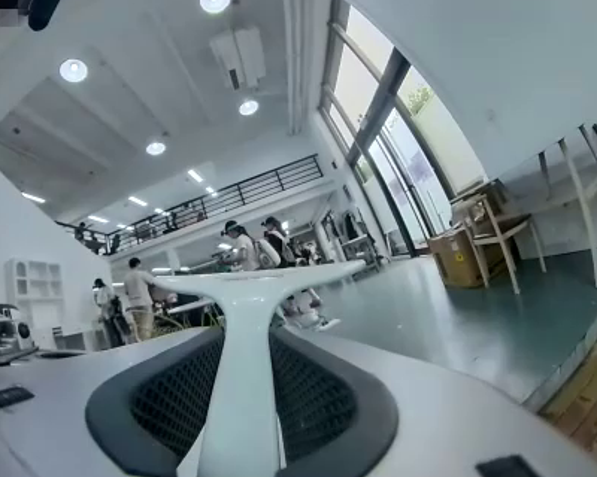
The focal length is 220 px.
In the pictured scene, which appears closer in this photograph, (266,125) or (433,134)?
(433,134)

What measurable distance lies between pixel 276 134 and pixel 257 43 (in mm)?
3018

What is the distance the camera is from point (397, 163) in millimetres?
3660

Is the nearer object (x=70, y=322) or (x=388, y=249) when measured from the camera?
(x=70, y=322)

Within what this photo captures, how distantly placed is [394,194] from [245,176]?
13.440 feet

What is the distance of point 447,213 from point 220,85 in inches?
216.14

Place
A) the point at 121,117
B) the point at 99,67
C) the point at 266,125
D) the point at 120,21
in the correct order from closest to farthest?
the point at 120,21, the point at 99,67, the point at 121,117, the point at 266,125

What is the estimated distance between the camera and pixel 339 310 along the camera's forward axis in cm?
279.3

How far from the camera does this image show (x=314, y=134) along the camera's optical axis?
19.558ft

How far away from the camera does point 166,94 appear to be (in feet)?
13.631

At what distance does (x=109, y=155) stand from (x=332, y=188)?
6.853 m

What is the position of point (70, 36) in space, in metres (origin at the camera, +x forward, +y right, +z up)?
(1.715, -3.912, 3.617)

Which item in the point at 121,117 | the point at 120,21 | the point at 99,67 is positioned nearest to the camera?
the point at 120,21

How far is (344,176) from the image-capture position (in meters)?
5.333

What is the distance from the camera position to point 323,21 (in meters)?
3.067

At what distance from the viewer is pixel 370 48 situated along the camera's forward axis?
2.765m

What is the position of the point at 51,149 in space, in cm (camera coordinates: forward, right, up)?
(346.6, -653.4, 225.5)

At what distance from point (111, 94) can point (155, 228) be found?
403.2 cm

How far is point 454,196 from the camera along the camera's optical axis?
277.8cm

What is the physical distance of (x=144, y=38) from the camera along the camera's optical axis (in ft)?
8.593

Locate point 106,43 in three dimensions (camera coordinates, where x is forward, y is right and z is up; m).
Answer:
(2.294, -3.468, 3.686)

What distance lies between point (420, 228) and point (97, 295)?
5.979m

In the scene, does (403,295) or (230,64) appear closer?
(403,295)
